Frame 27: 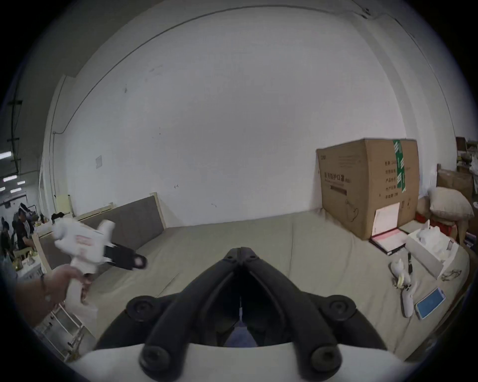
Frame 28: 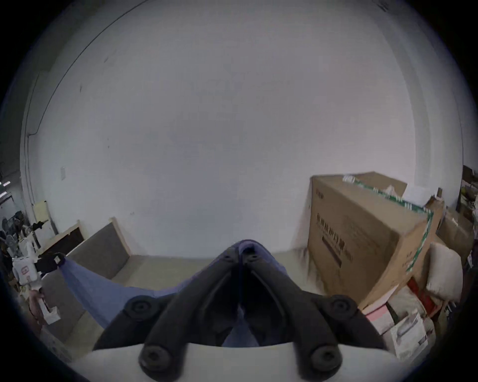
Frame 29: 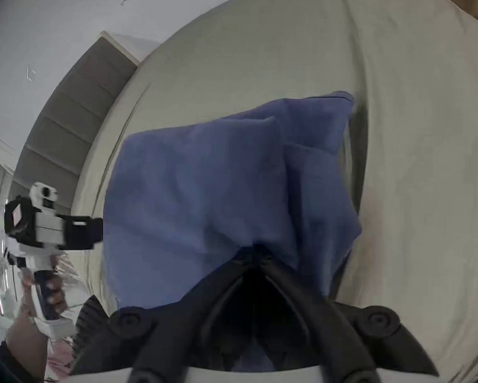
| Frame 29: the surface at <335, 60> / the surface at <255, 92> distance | 3.6 inches |
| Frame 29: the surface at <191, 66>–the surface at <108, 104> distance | 31.7 inches |
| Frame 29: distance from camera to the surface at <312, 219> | 3.7 inches |
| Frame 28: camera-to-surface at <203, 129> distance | 27.2 inches |
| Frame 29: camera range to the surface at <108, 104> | 28.9 inches |
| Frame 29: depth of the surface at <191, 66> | 11.2 inches |
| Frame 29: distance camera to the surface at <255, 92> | 6.5 inches |
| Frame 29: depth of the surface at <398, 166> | 3.2 inches |
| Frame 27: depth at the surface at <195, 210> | 48.8 inches |
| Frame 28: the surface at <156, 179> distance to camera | 31.0 inches |
